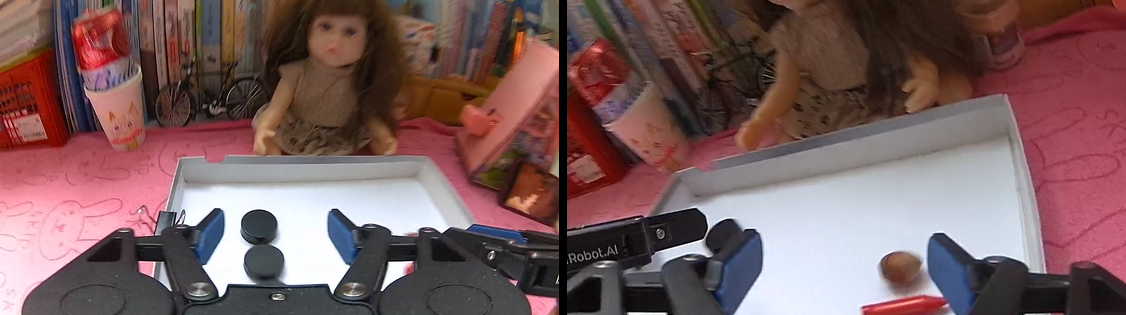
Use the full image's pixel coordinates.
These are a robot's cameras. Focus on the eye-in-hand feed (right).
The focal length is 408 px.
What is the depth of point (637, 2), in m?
0.432
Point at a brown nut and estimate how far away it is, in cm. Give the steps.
Position in the image: (901, 266)
Edge pixels: (901, 251), (901, 285)
Size in the image = 285 − 251 = 34 px
Real size ≈ 1.8 cm
Depth = focal length × real size / size in the image = 408 × 1.8 / 34 = 21.6 cm
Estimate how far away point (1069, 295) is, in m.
0.072
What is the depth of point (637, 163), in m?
0.541
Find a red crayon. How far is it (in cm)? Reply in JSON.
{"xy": [903, 308], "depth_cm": 19.0}
